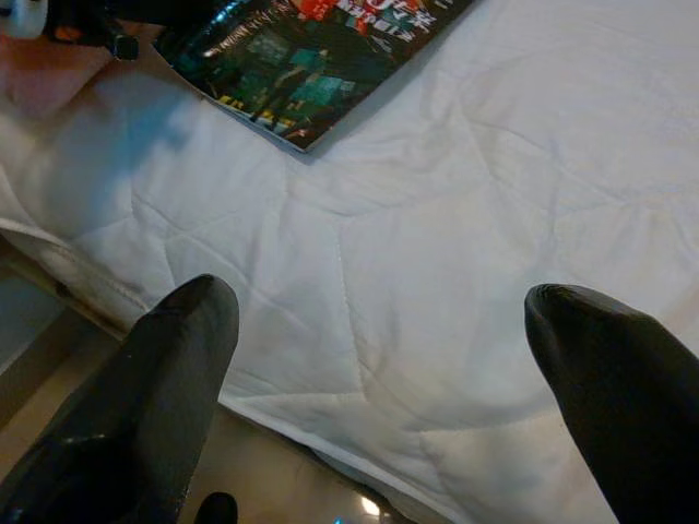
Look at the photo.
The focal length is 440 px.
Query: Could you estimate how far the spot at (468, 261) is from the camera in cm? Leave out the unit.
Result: 20.9
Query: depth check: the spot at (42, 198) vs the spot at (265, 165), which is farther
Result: spot at (42, 198)
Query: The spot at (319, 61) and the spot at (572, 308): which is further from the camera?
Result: spot at (319, 61)
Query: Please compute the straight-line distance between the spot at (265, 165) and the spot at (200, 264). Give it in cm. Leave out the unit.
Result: 6.7
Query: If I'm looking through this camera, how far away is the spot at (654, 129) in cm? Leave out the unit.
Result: 22.7
